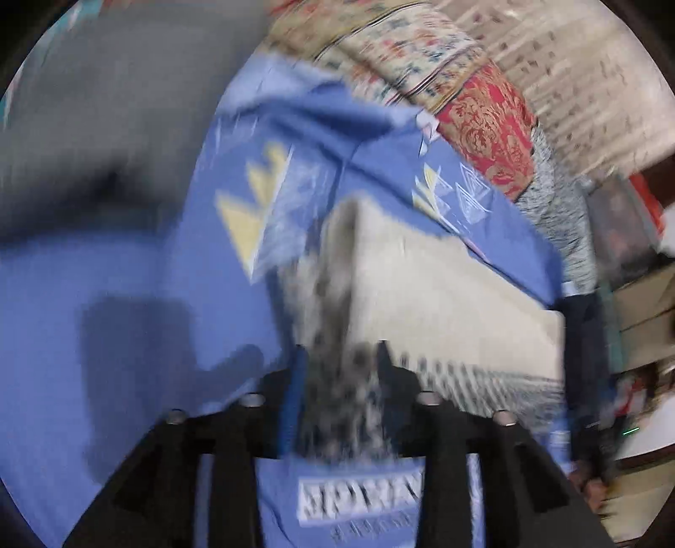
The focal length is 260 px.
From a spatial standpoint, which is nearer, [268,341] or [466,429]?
[466,429]

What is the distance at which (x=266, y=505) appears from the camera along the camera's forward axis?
12.4 cm

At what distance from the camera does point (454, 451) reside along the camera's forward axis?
0.176 feet

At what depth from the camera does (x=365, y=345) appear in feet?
0.490

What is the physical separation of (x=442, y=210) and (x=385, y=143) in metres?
0.124

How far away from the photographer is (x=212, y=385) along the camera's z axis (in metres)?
0.144

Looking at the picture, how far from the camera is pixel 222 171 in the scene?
7.75 inches

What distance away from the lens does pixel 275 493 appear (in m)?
0.130

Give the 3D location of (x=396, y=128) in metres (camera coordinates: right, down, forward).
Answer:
(0.068, -0.187, 0.261)

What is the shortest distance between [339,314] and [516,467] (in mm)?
129

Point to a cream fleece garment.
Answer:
(426, 282)

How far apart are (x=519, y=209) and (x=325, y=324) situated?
1.576ft

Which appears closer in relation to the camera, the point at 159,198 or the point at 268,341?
the point at 159,198

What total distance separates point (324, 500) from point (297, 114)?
36.7 cm

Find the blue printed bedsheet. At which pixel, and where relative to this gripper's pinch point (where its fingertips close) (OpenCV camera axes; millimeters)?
(126,261), offset (-149, -53, 7)

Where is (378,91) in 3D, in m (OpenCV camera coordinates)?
(0.056, -0.271, 0.282)

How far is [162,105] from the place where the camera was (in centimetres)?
9.8

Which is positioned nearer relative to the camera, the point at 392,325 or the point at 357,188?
the point at 392,325

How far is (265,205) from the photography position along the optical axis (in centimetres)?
20.6
